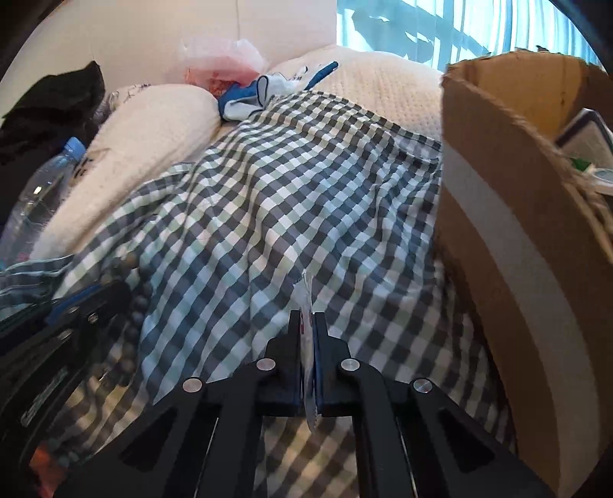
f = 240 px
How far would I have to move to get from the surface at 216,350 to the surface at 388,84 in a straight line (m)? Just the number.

0.392

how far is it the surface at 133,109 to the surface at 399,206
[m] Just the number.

0.371

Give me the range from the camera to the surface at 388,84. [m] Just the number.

0.271

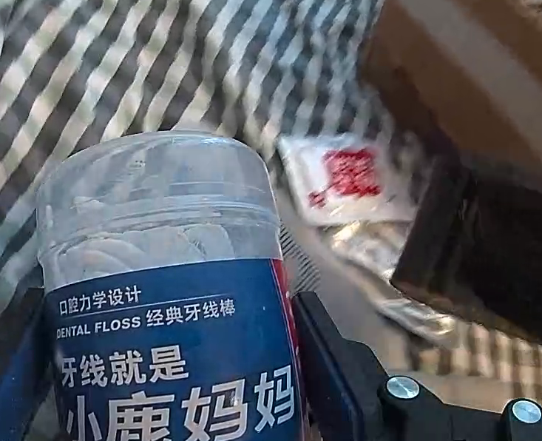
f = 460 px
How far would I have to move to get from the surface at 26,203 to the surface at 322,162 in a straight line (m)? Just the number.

0.146

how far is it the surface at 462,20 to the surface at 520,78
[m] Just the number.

0.047

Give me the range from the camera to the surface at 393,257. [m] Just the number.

0.217

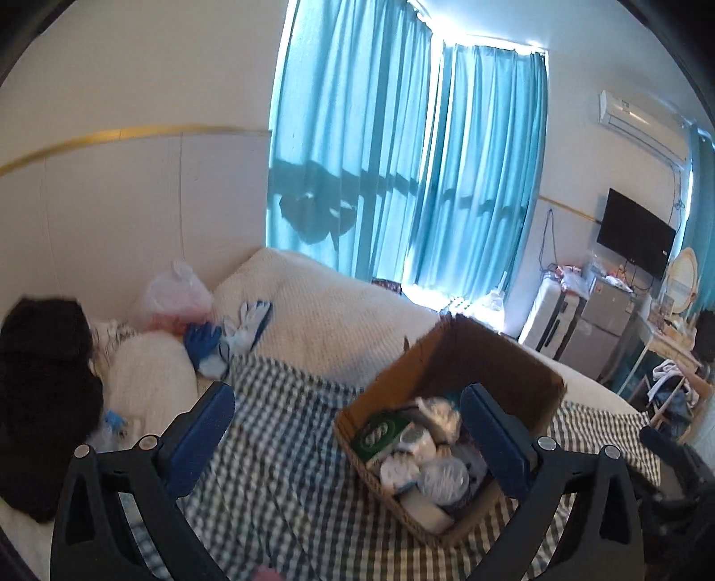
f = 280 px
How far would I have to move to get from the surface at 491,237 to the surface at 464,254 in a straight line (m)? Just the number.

0.287

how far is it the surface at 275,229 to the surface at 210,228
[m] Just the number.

0.346

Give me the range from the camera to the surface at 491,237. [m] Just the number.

1.908

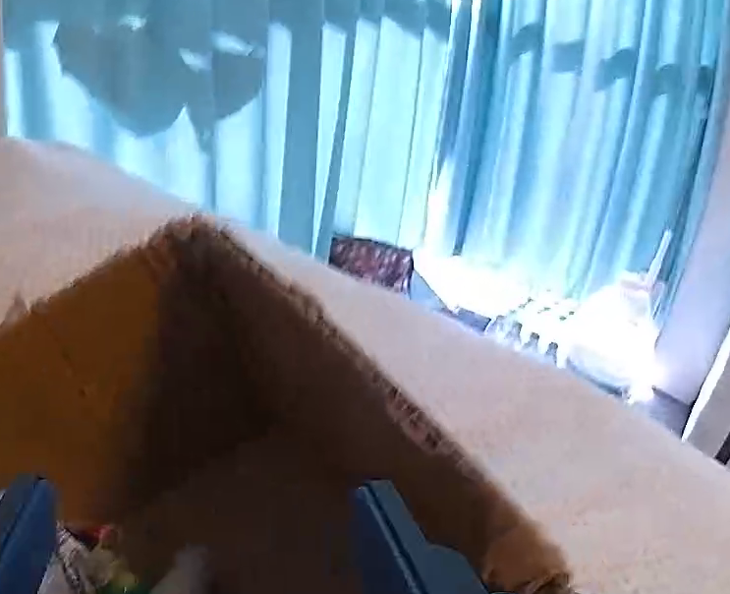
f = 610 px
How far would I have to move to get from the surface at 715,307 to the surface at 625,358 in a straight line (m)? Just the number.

0.468

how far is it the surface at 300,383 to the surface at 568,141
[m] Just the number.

1.912

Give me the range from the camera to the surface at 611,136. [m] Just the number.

1.843

